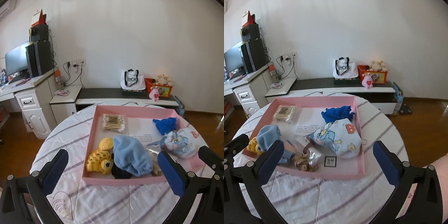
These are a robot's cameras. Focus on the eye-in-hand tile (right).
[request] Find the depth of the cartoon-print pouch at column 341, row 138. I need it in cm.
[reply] 17.5 centimetres
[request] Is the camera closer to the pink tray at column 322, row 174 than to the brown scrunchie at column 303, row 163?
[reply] Yes
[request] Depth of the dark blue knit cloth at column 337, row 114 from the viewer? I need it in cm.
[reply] 26.2 centimetres
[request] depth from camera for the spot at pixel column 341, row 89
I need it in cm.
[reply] 104.1 centimetres
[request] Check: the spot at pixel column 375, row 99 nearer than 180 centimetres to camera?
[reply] Yes
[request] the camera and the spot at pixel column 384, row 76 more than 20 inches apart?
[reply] Yes
